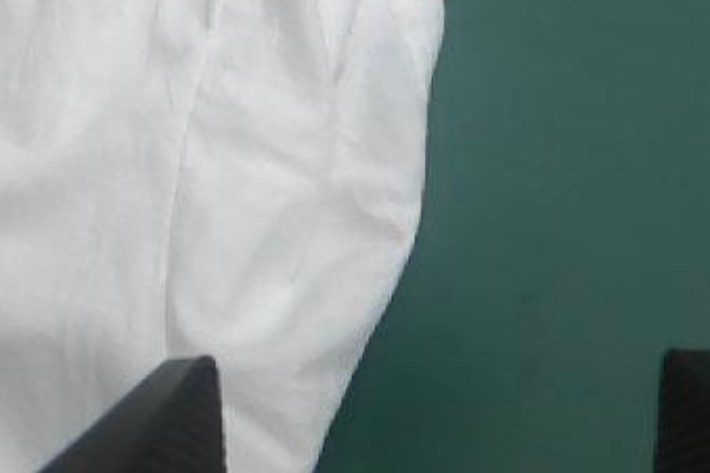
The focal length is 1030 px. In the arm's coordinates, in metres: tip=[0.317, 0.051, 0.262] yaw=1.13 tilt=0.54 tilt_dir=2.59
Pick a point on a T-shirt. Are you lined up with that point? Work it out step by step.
T-shirt: at (97, 5)
Going straight down, the gripper lands at: (378, 371)
Error right in the picture ≈ -0.084 m
Error up in the picture ≈ 0.104 m
Picture right, in the arm's axes = (cos(yaw), sin(yaw)) = (cos(1.13), sin(1.13)) = (0.427, 0.904)
Picture up, in the arm's axes = (-sin(yaw), cos(yaw)) = (-0.904, 0.427)
Move = error right · picture right + error up · picture up = -0.084 · (0.427, 0.904) + 0.104 · (-0.904, 0.427) = (-0.130, -0.032) m
Goal = tip + move = (0.317, 0.051) + (-0.130, -0.032) = (0.187, 0.019) m
Length of the move = √((-0.130)² + (-0.032)²) = 0.134 m
Lined up (within 0.02 m)? 0.134 ≥ 0.02, so no
